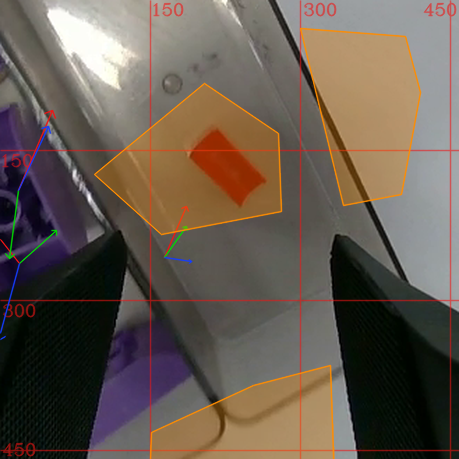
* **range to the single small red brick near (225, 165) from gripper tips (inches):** 2.9
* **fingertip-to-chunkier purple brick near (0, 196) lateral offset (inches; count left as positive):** 3.0
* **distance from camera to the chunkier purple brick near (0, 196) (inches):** 7.1
